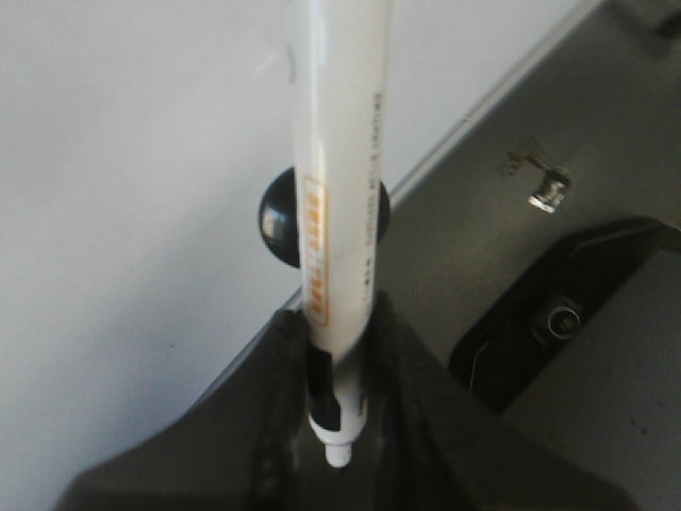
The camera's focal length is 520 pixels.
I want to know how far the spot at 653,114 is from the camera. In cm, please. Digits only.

101.0

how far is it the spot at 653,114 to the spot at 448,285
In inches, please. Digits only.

20.1

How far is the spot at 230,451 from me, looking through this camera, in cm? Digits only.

6.3

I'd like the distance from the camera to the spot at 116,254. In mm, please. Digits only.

269

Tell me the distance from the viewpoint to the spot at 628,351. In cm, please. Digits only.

70.1

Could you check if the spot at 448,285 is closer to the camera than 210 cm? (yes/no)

Yes.

